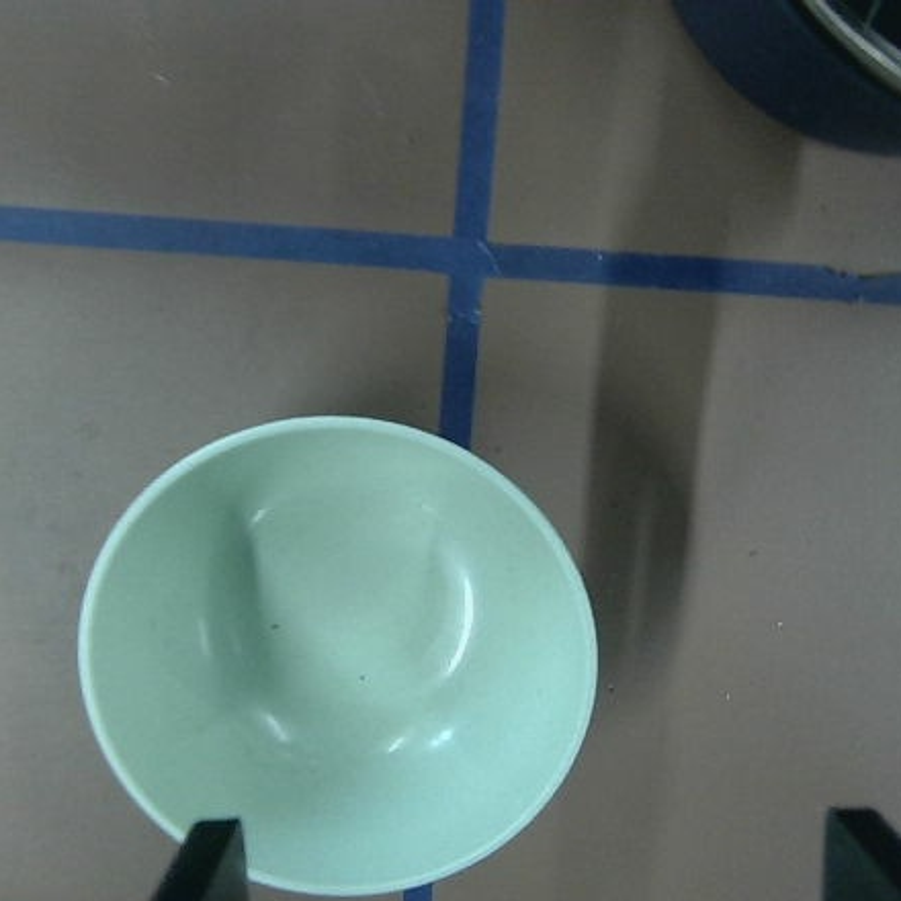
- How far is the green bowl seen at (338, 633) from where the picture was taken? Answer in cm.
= 30
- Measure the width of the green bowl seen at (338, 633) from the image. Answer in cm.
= 13
